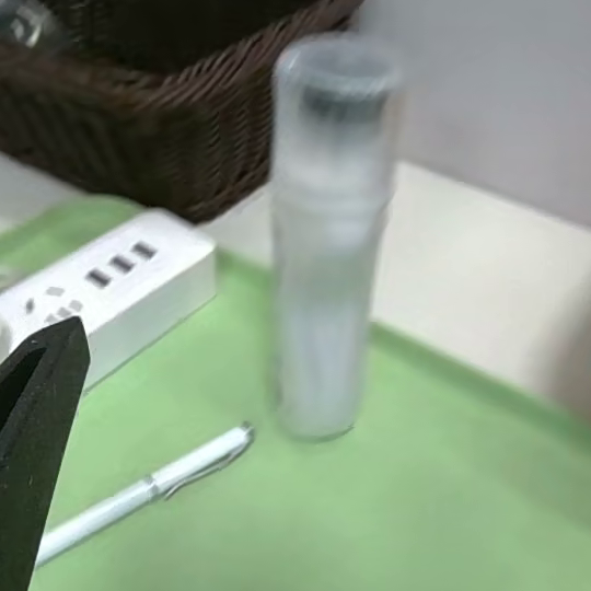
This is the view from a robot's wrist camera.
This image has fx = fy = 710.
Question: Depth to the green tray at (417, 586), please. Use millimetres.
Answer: 255 mm

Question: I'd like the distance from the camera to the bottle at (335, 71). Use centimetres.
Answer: 19.9 cm

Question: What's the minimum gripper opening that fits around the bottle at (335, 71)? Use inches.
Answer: 1.4 in

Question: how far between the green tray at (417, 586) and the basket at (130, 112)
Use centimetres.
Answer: 24.0 cm

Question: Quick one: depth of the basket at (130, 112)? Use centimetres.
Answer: 32.5 cm

